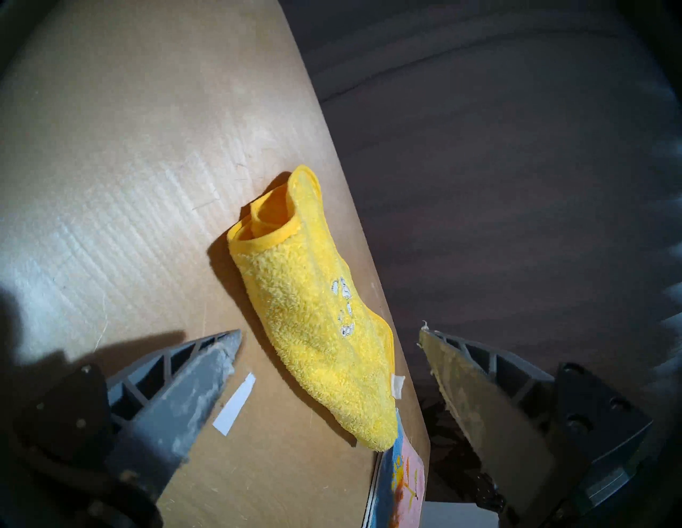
From the camera's point of view, is point (457, 170) or point (420, 52) farther away? Answer: Point (457, 170)
Camera-to-yellow towel located at (317, 317) range, in mm? No need to be exact. Don't guess: give "none" if it isn't shown. Answer: 192 mm
Depth estimate for point (102, 365), please. Give it in mm. No need to be exact. Answer: 101 mm
